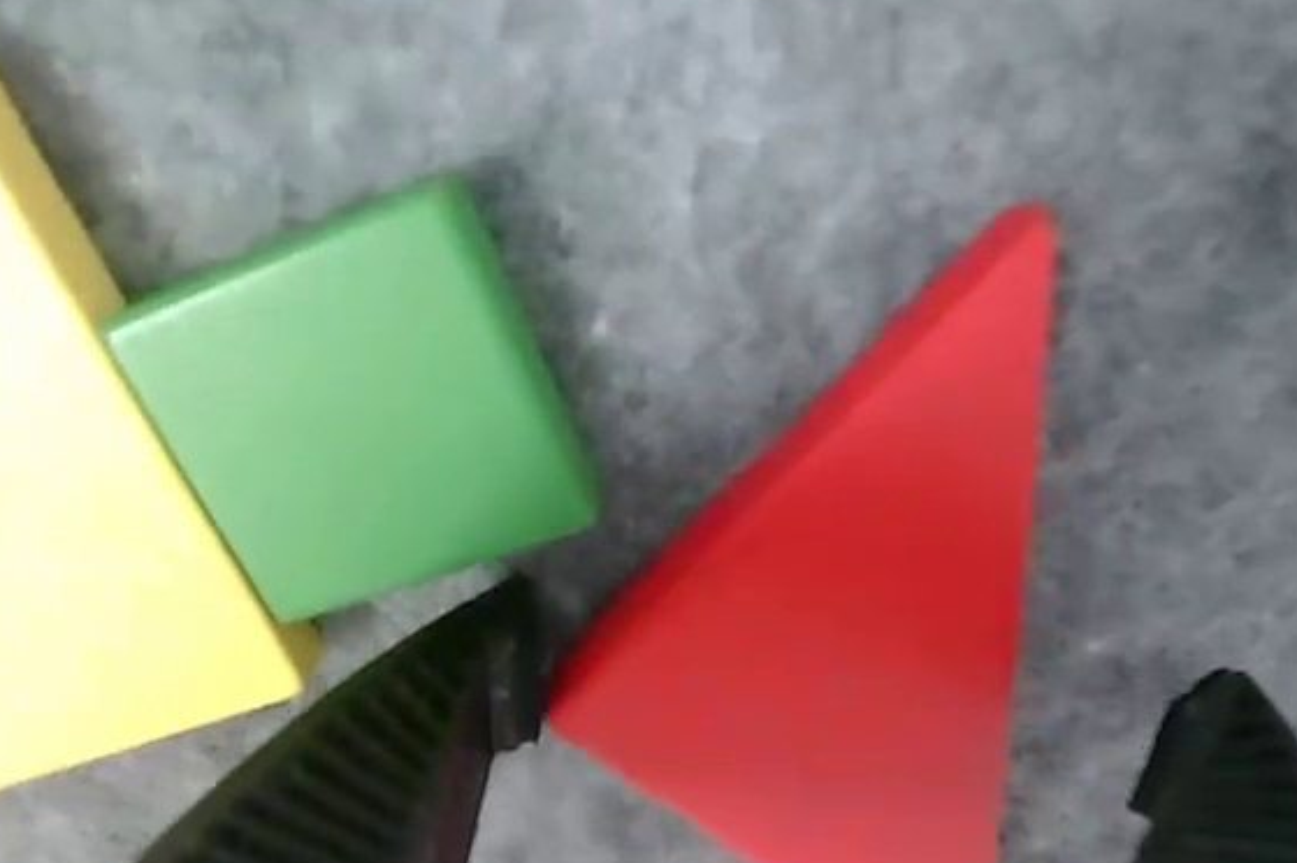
Query: Which way, up or down in the image, would the green square have to slide to end up at the yellow triangle near (54, 613)?
Result: Down
Query: The green square is the destination. Which way should the red triangle near (796, 683) be pushed: left or right?
Result: Left
Query: With the gripper camera fixed, should the yellow triangle near (54, 613) be shifted right or left to centre it horizontally?
Result: Right
Query: Compared with 17 millimeters, is the green square narrower? Write 1 for yes and 0 for no.
Result: 0
Query: Answer up or down. In the frame, which way is the red triangle near (796, 683) from the green square?
Result: Down
